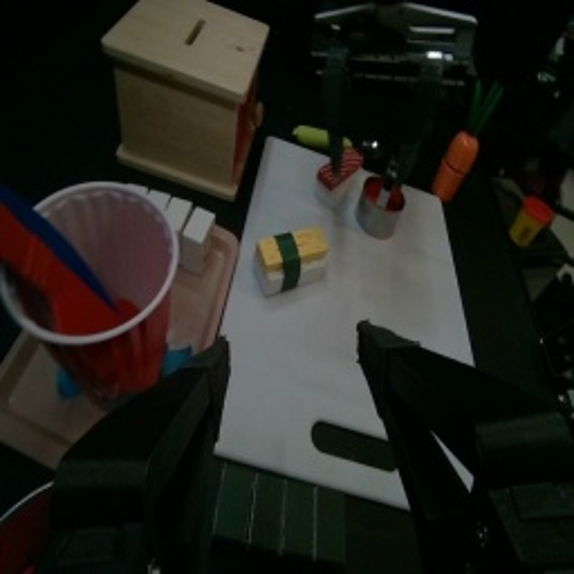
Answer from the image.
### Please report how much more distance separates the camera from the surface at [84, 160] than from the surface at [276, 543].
7.3 inches

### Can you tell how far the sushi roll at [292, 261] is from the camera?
13.9 inches

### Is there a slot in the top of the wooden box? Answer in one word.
Yes

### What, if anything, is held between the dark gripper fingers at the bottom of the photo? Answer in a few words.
nothing, it's open and empty

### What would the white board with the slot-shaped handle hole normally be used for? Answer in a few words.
cutting food on

